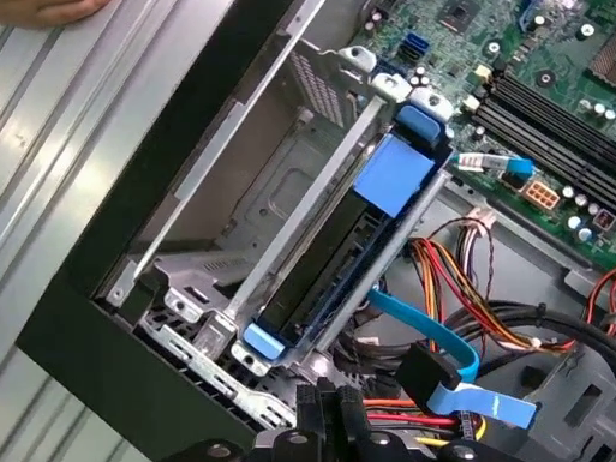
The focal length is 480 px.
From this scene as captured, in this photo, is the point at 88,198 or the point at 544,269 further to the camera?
the point at 88,198

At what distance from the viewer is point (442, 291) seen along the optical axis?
29.6cm

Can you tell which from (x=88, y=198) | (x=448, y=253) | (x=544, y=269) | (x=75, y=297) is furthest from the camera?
(x=88, y=198)

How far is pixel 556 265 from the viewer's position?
32.0 cm

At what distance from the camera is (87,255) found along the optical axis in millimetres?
184

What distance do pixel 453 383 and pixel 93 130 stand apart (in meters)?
0.346

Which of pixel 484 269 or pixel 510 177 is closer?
pixel 510 177

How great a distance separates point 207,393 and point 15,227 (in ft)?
0.963

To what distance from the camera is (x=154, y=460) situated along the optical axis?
0.592 ft

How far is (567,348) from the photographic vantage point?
27.6 centimetres

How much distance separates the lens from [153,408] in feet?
0.593

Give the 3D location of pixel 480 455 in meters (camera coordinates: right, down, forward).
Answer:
(0.039, 0.051, 0.109)

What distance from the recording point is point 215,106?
17.8 cm

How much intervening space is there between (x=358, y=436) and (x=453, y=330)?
0.172 m

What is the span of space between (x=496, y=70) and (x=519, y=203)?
87 mm

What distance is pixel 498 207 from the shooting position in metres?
0.325

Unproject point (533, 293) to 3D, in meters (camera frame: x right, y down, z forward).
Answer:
(0.152, 0.042, 0.323)

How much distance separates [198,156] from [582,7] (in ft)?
0.923

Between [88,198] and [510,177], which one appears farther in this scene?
[88,198]

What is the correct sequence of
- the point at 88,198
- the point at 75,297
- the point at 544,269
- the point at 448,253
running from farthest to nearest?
the point at 88,198
the point at 544,269
the point at 448,253
the point at 75,297

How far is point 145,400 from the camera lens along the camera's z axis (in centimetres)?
18.1

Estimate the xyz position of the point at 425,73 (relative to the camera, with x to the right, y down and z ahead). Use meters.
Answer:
(0.080, -0.107, 0.322)

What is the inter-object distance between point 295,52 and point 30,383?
1.130ft
